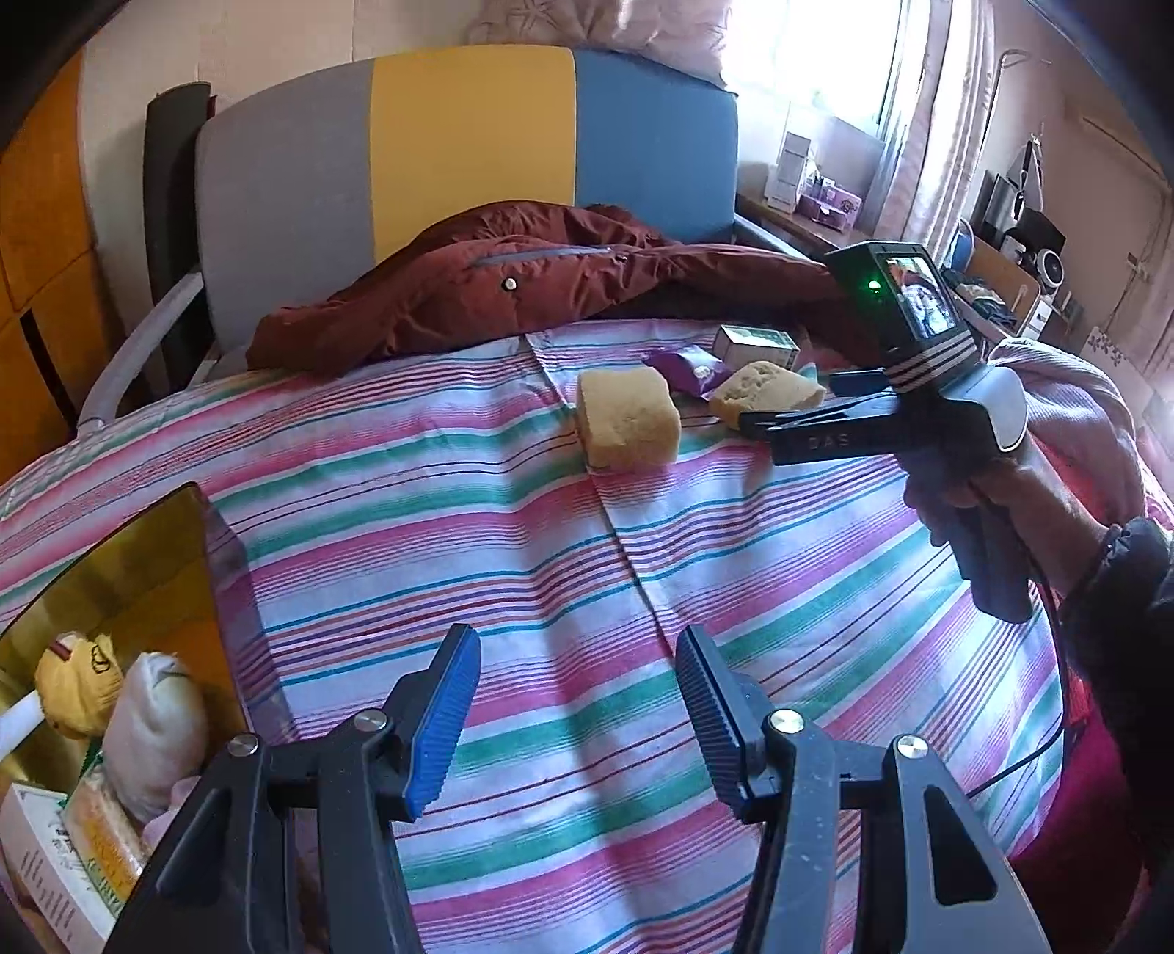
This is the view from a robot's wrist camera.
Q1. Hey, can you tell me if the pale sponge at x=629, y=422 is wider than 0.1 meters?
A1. no

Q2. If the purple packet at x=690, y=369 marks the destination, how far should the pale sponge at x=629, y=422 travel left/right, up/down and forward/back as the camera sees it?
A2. right by 0.052 meters, up by 0.052 meters and forward by 0.059 meters

